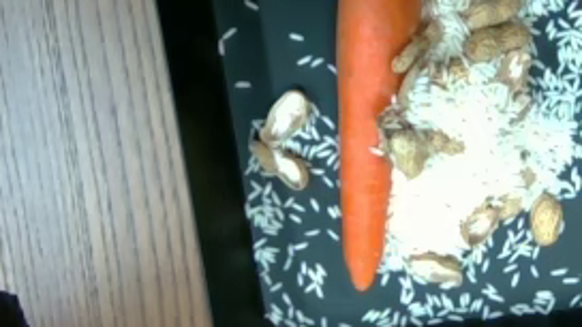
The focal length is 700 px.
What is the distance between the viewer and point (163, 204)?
31.2cm

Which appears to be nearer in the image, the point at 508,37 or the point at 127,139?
the point at 508,37

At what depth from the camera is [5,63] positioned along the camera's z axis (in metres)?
0.31

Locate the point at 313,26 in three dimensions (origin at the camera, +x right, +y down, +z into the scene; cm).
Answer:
(1.0, -5.6, 27.9)

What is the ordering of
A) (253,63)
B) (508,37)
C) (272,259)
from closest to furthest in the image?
(508,37) → (253,63) → (272,259)

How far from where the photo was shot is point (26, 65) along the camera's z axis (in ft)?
1.00

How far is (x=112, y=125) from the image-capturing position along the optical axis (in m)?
0.31

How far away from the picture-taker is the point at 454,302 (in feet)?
0.99

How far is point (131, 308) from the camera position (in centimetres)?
32.8

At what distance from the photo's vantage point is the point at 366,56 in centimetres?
25.4

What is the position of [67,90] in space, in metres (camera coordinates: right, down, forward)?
(-0.094, -0.032, 0.305)

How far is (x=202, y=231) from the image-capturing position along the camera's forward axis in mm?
301

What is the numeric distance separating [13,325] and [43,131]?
0.743ft

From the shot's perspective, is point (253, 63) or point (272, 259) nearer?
point (253, 63)

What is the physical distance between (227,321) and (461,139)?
12.9 cm

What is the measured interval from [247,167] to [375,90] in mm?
71

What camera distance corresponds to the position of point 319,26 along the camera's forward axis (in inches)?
10.98

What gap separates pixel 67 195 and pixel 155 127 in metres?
0.05

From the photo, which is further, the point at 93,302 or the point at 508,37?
the point at 93,302

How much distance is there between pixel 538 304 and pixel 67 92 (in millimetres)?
221

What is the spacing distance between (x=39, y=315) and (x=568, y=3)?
0.881 ft

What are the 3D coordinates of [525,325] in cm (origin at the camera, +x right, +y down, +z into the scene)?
(10.1, 7.0, 29.9)

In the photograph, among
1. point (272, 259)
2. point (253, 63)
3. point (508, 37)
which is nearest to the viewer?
point (508, 37)
